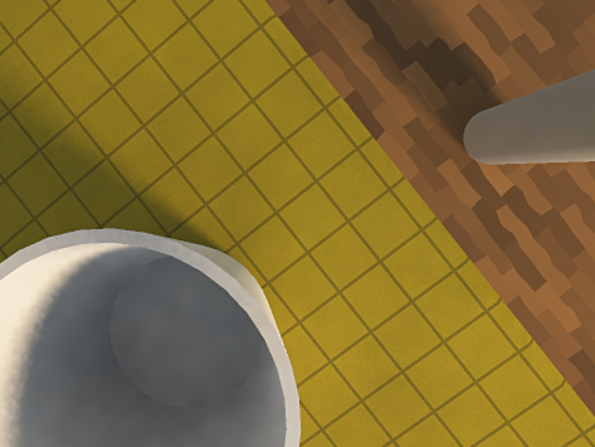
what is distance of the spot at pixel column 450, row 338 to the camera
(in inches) 8.6 inches
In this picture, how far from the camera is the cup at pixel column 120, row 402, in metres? 0.208 metres
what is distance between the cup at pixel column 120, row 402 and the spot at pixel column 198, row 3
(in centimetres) 12.9 centimetres
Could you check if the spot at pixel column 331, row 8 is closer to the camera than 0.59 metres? Nope
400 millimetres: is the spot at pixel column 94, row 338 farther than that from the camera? Nope
